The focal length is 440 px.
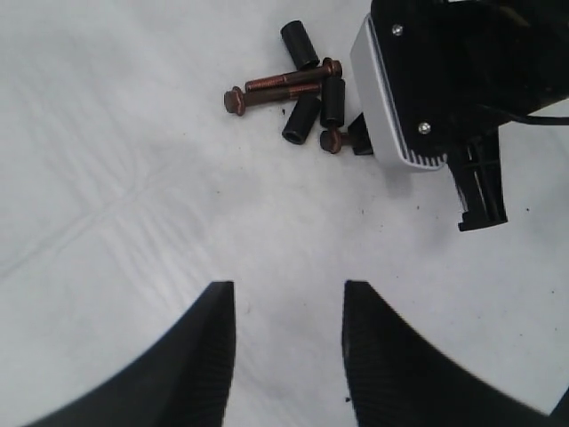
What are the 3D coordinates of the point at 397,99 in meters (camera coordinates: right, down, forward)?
(0.054, -0.045, 0.210)

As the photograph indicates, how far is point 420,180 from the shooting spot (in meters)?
0.34

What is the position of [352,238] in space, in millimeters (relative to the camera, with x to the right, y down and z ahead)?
(48, 32, 315)

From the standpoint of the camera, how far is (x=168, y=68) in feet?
0.98

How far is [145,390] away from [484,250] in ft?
1.09

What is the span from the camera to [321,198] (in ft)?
1.03

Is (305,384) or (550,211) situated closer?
(305,384)

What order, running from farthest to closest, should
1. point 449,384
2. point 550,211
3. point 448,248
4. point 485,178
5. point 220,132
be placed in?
point 550,211, point 448,248, point 220,132, point 485,178, point 449,384

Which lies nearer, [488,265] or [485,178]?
[485,178]

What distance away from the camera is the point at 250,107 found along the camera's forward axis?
313 millimetres

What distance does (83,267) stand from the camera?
0.846 ft

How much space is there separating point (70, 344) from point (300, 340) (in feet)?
0.45

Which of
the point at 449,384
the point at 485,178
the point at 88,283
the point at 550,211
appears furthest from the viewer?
the point at 550,211

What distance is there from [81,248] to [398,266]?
213mm

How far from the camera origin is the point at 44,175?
0.26 m

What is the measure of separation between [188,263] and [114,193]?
6.3 centimetres

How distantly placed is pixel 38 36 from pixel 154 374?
275mm

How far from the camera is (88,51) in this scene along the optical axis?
11.23 inches

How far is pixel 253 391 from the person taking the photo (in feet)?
0.90

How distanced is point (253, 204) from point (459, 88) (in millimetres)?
152

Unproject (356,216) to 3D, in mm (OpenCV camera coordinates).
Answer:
(52, 16, 320)

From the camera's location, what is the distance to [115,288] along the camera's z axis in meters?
0.26
